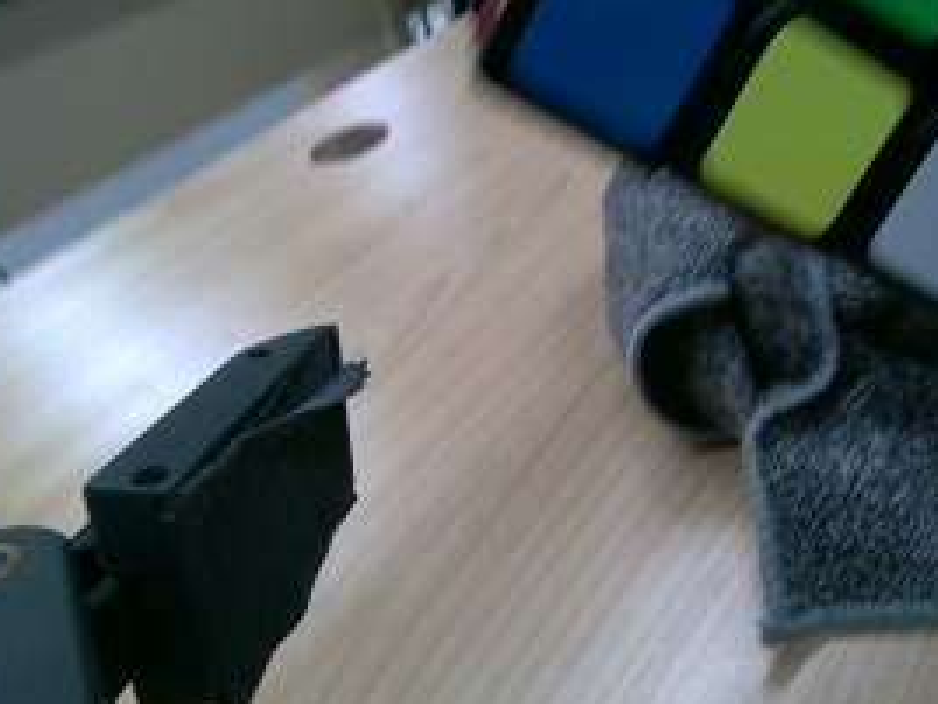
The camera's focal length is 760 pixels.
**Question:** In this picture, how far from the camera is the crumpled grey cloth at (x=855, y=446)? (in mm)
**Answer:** 178 millimeters

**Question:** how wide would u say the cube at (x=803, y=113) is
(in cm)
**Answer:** 1.8 centimeters

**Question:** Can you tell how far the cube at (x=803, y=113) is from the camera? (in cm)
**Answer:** 8.7 centimeters

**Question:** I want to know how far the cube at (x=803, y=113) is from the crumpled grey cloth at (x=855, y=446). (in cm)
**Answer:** 11.1 centimeters

